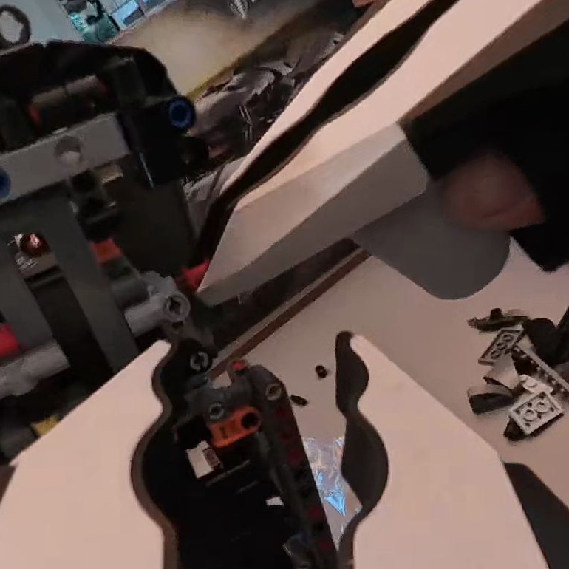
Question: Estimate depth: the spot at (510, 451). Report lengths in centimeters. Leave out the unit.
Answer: 31.4

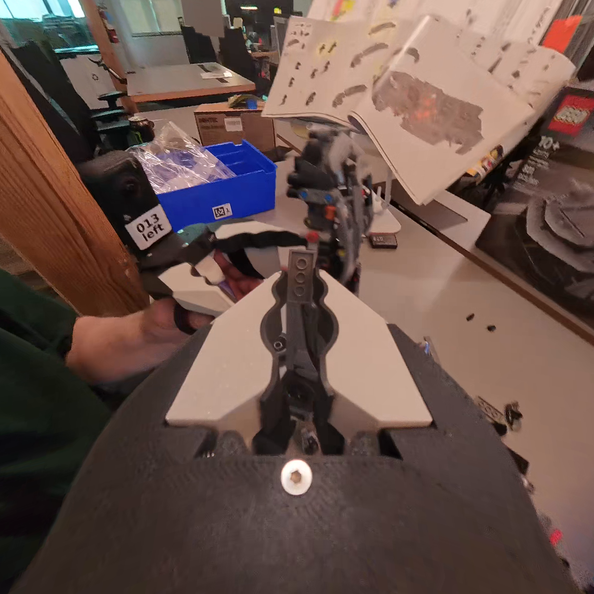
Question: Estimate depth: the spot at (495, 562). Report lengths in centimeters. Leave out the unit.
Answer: 3.9

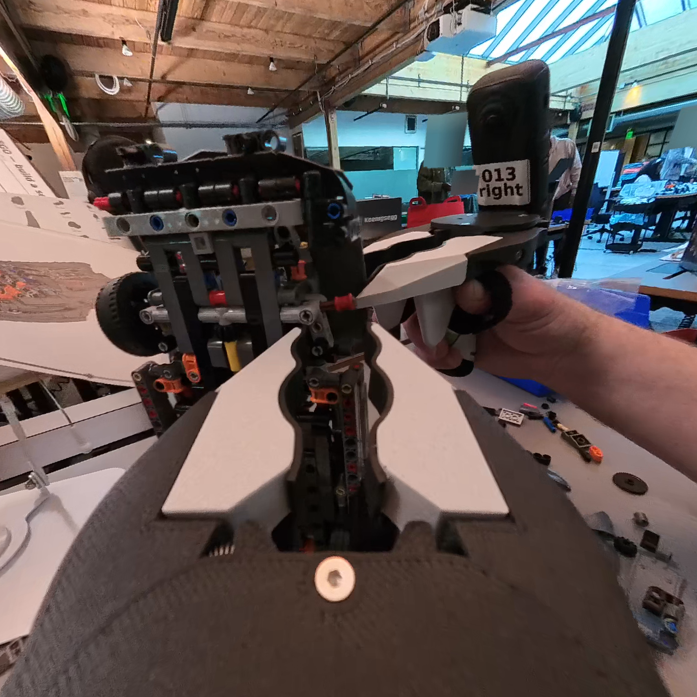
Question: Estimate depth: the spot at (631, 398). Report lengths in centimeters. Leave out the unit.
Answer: 22.8

